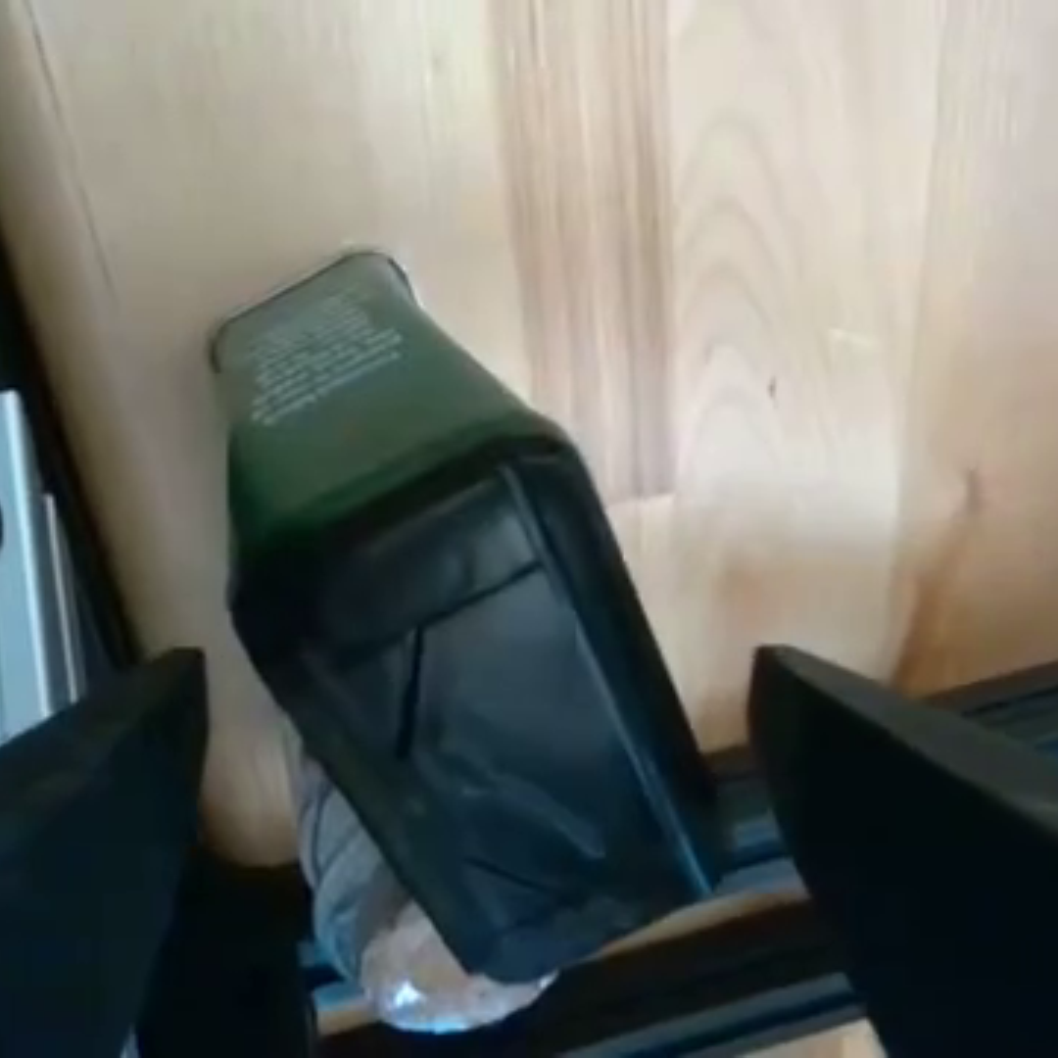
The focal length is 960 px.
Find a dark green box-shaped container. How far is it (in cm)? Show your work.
Pixel: (439, 648)
Edge pixels: (274, 696), (620, 558)
Span in the image = sqrt((620 - 274)^2 + (696 - 558)^2) = 373 px
Actual span: about 3.1 cm
Depth = focal length * actual span / span in the image = 960 * 3.1 / 373 = 8.0 cm
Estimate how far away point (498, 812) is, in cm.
8.6
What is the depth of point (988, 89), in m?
0.148
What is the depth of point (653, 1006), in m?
0.209
